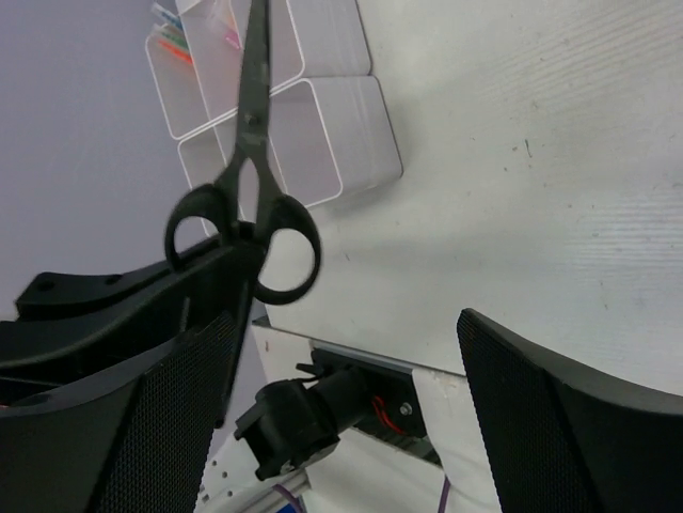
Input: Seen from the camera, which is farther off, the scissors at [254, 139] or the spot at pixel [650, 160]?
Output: spot at pixel [650, 160]
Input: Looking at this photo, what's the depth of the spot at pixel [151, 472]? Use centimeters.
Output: 8.9
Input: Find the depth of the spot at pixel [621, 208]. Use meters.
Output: 0.240
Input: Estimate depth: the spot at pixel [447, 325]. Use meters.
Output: 0.379
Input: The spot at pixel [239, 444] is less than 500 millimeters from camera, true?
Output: Yep
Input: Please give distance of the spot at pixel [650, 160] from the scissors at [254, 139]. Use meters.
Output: 0.208
